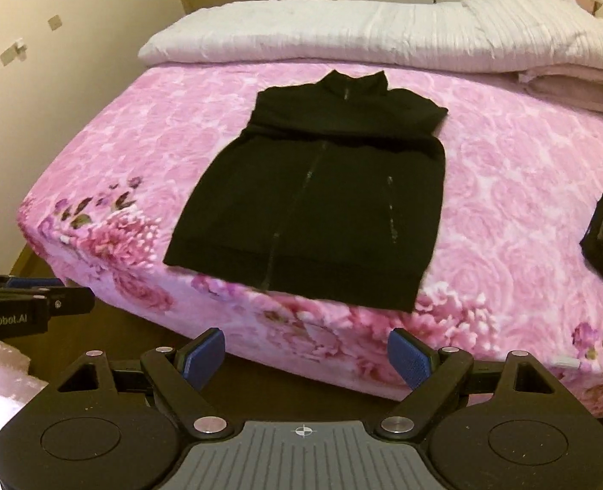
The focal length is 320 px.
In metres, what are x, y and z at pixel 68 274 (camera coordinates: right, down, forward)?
(-0.757, 0.087, 0.830)

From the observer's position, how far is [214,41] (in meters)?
0.999

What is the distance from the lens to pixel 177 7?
1938 mm

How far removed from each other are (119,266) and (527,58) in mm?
1222

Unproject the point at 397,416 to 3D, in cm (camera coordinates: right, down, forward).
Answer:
(2.1, 3.7, 6.0)

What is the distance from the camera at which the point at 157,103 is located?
3.175 feet

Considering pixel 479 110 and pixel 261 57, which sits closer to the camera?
pixel 479 110

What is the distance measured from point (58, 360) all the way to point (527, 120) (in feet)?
6.346

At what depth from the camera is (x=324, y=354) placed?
1.853 ft

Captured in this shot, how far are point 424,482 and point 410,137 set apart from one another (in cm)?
68.1

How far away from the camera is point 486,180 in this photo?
0.570 m

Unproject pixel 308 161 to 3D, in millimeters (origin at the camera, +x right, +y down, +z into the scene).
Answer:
(13, -173, 644)

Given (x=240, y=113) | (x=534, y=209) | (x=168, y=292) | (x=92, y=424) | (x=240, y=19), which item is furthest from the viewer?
(x=240, y=19)

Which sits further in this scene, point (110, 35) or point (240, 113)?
point (110, 35)

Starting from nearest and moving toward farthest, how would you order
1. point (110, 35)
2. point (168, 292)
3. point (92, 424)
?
point (92, 424) → point (168, 292) → point (110, 35)

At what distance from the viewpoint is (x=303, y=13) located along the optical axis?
3.327 ft

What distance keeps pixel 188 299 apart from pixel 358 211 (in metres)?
0.376

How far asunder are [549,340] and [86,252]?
0.948 m

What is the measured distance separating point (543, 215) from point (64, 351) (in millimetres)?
1711

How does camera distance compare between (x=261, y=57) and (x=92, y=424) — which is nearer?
(x=92, y=424)

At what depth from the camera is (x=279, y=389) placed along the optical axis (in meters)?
0.920

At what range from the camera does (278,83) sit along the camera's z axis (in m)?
0.898

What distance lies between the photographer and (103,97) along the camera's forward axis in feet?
5.477
